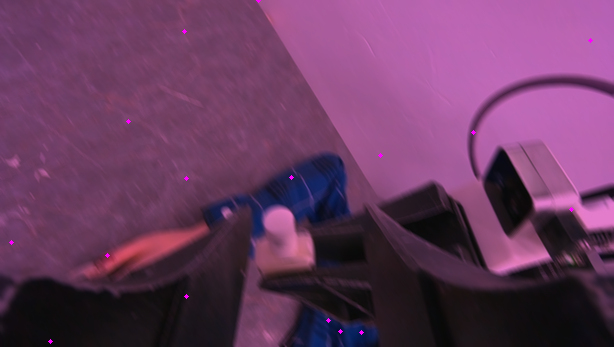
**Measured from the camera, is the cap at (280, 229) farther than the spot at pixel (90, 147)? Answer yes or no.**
No

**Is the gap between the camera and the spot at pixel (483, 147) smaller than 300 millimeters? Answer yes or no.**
No

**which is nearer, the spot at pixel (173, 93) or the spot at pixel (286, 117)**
Checking the spot at pixel (173, 93) against the spot at pixel (286, 117), the one with less depth is the spot at pixel (173, 93).

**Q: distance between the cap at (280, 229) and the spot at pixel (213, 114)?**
The cap at (280, 229) and the spot at pixel (213, 114) are 408 millimeters apart.

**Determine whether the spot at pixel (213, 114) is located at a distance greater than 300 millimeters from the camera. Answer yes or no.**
Yes

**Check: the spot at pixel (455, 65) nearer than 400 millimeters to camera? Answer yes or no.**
No

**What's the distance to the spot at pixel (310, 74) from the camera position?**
In camera coordinates, the spot at pixel (310, 74) has a depth of 825 millimeters.

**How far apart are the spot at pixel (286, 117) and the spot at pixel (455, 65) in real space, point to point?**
The spot at pixel (455, 65) lies at a distance from the spot at pixel (286, 117) of about 373 millimeters.

